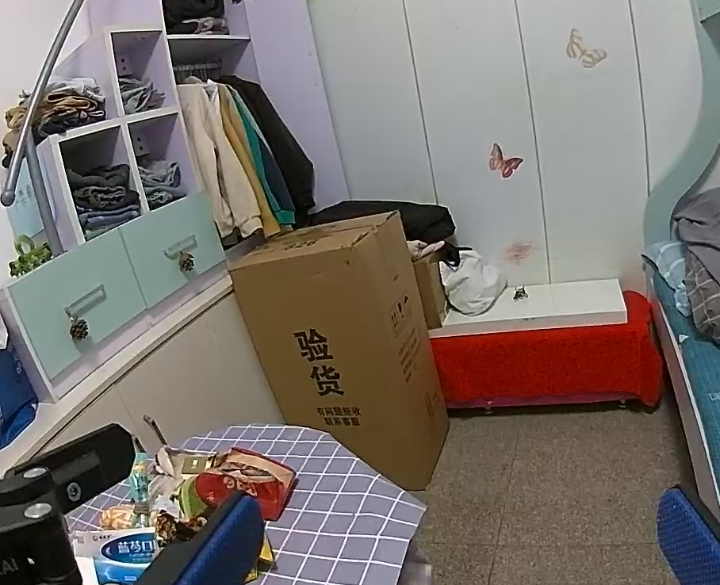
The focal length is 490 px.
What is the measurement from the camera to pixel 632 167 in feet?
4.944

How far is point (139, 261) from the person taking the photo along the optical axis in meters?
1.259

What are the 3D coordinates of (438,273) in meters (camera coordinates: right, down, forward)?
(0.274, -0.067, 1.699)

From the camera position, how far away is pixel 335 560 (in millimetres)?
459

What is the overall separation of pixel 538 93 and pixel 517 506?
1.382 meters

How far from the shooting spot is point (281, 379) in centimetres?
151.9

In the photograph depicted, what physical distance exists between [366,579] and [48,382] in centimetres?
93.4

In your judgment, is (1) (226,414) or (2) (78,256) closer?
(2) (78,256)

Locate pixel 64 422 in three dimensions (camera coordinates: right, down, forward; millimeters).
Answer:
(-659, 248, 899)

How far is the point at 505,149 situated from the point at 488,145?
0.062 metres

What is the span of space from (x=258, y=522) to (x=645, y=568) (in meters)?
1.257

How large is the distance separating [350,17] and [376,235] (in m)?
0.976

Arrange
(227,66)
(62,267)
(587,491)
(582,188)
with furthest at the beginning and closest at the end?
(227,66)
(582,188)
(587,491)
(62,267)

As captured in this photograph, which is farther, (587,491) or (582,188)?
(582,188)

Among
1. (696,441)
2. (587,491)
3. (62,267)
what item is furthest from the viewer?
(587,491)

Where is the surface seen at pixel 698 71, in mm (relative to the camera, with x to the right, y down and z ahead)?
(1103, -821, 1270)

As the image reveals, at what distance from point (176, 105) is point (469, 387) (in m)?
1.387

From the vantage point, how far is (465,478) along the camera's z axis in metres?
1.473

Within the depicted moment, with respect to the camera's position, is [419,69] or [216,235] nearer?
[216,235]

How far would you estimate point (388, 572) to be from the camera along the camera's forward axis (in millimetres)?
426

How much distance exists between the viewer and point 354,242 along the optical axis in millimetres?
1265

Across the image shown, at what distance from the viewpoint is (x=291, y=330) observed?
1.416 metres

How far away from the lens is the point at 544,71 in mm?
1510
